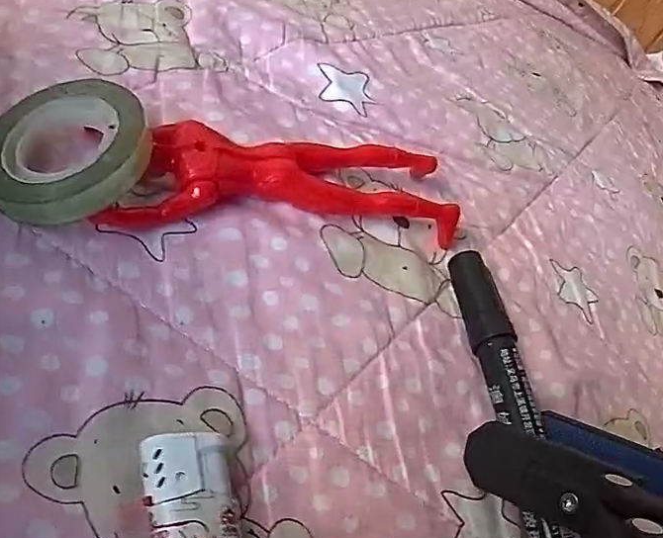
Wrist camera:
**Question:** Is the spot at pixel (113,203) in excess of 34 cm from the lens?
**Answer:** No

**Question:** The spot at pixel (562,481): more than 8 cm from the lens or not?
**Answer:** Yes

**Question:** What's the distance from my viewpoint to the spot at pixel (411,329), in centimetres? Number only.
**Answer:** 18.8

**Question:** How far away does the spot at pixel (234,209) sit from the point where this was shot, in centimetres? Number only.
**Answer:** 18.4

